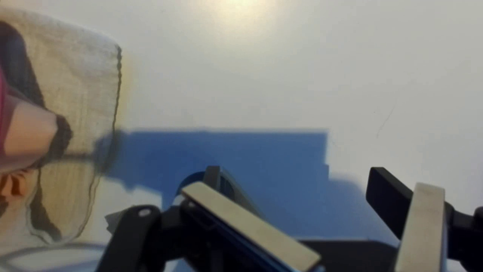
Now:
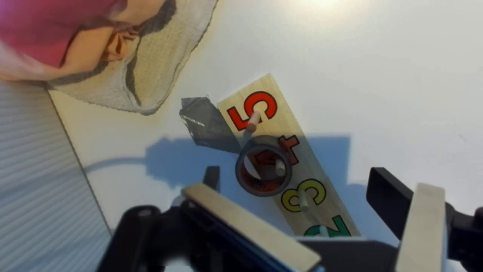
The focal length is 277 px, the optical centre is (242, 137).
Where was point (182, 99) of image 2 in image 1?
[107, 216]
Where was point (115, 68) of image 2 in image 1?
[17, 210]
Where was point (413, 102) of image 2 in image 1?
[336, 163]
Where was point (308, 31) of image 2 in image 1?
[219, 122]
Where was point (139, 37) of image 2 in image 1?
[38, 168]
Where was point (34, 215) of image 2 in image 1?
out of view
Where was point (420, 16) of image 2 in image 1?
[320, 88]
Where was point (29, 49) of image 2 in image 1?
out of view
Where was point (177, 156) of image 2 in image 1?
hidden
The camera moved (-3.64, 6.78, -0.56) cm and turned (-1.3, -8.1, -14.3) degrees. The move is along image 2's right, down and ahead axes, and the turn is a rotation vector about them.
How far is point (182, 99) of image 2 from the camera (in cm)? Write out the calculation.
In image 1: (107, 216)
Lens distortion: small
Without the rotation = (107, 216) rotated by (1.3, 8.1, 14.3) degrees = (140, 176)
Disparity in y = 176 - 99 = 77 px
Pixels from centre = 176 - 137 = 39 px
Depth = (focal length * move down - pixels from centre * move ahead) / disparity = (277 * 6.78 - 39 * (-0.56)) / 77 = (1878.06 - (-21.84)) / 77 = 1899.9 / 77 = 24.7 cm
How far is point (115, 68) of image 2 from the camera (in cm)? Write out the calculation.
In image 1: (17, 210)
Lens distortion: small
Without the rotation = (17, 210) rotated by (1.3, 8.1, 14.3) degrees = (67, 149)
Disparity in y = 149 - 68 = 81 px
Pixels from centre = 149 - 137 = 12 px
Depth = (focal length * move down - pixels from centre * move ahead) / disparity = (277 * 6.78 - 12 * (-0.56)) / 81 = (1878.06 - (-6.72)) / 81 = 1884.78 / 81 = 23.3 cm
